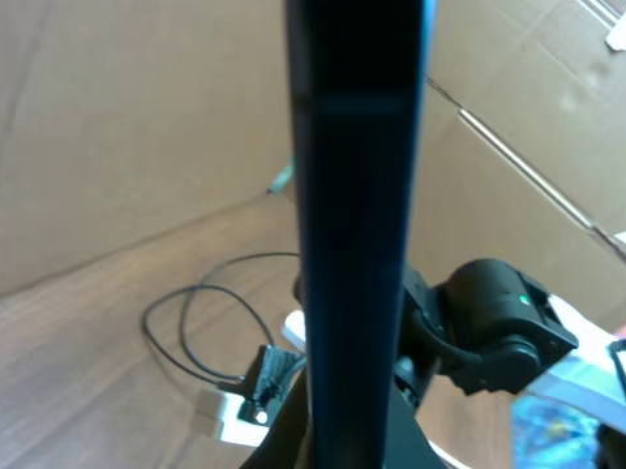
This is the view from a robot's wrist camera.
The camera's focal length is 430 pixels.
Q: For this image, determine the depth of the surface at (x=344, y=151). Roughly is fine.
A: 4 centimeters
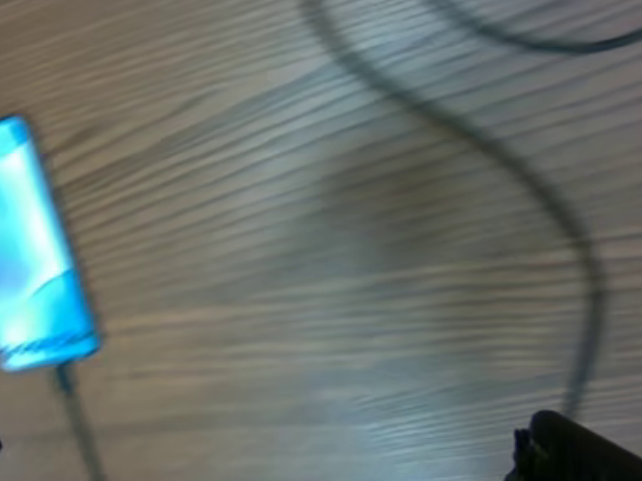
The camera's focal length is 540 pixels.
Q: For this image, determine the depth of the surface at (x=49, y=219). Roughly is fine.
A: 32 centimeters
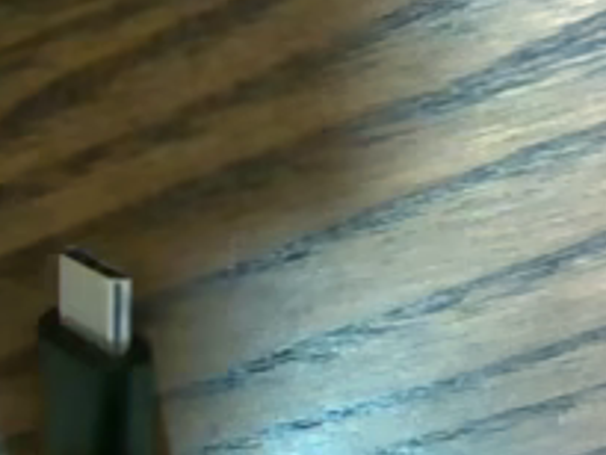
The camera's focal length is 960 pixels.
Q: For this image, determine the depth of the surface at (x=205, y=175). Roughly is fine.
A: 9 centimeters
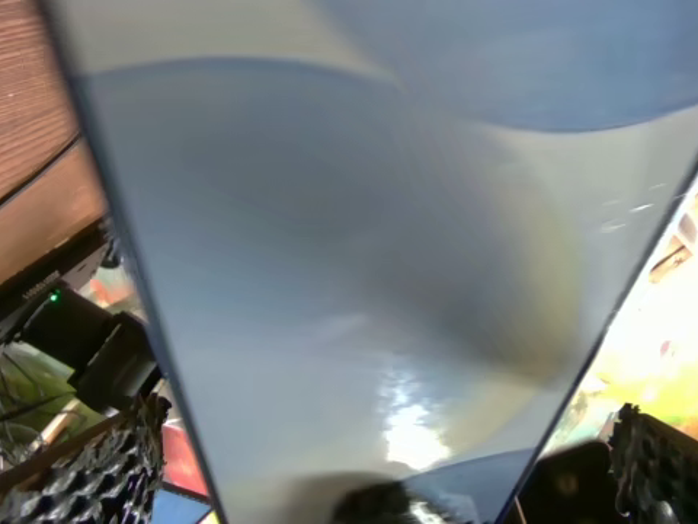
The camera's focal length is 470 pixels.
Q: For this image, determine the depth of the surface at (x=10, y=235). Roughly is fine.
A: 41 centimeters
